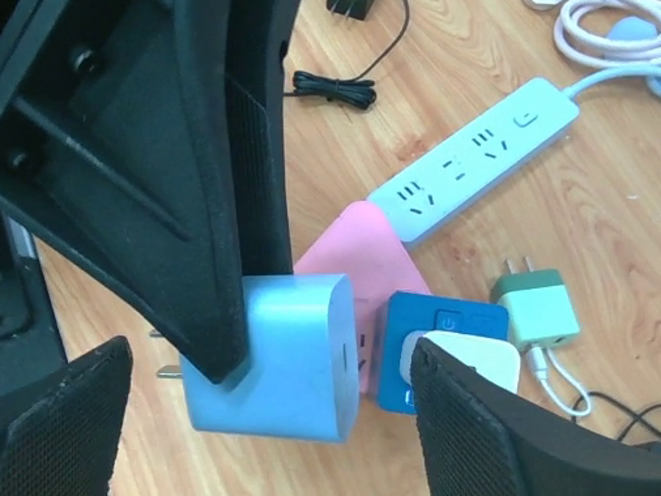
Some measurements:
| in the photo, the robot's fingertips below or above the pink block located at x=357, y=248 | below |
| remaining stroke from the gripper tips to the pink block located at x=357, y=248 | 15.5 cm |
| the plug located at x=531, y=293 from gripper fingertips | 25.4 cm |
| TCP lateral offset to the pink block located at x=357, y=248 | right 4.5 cm |
